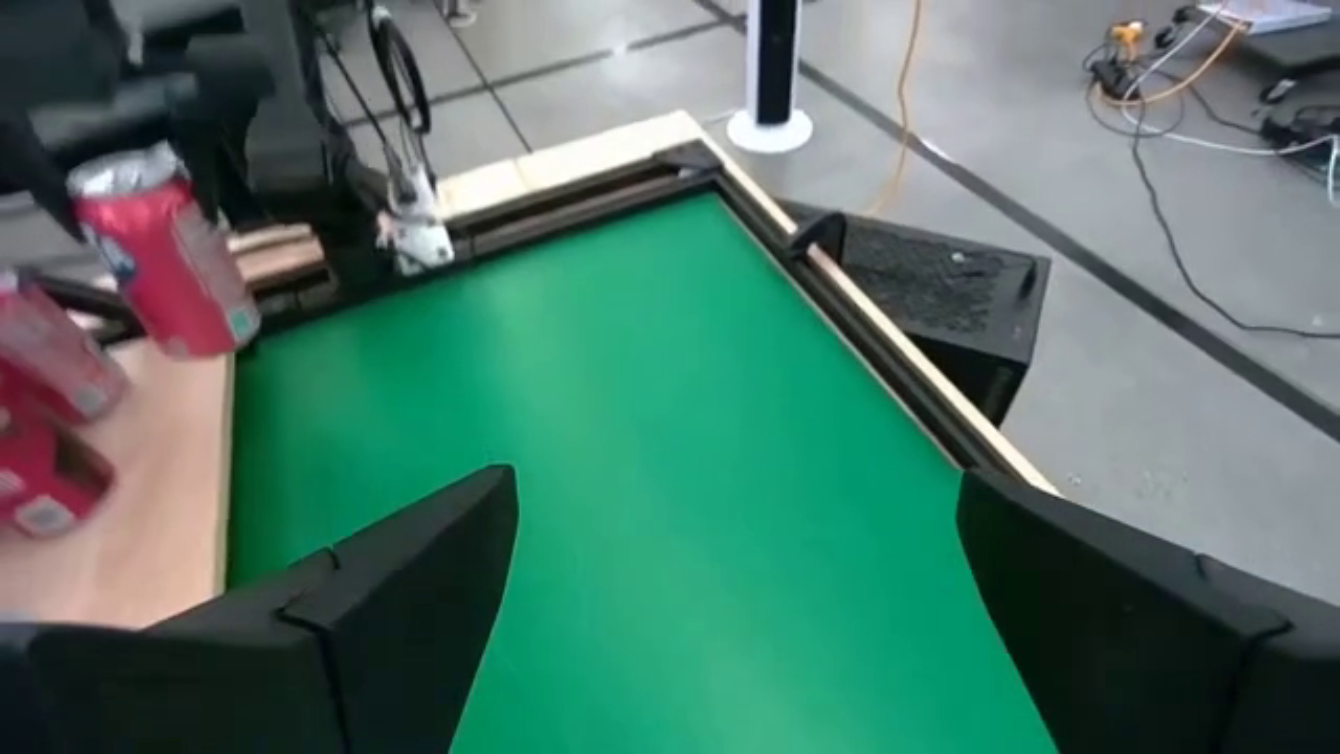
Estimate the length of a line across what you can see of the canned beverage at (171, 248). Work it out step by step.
Real size ~ 6.4 cm
Edge pixels: (117, 282), (212, 224)
Apparent size = sqrt((212 - 117)**2 + (282 - 224)**2) = 111 px
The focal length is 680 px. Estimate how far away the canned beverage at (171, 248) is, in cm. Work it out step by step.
Depth = focal length * real size / apparent size = 680 * 6.4 / 111 = 39.2 cm
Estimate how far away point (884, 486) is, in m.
0.489
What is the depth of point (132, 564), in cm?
42.3
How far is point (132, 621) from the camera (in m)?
0.399
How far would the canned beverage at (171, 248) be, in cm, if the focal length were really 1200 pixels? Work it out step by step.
Depth = focal length * real size / apparent size = 1200 * 6.4 / 111 = 69.2 cm
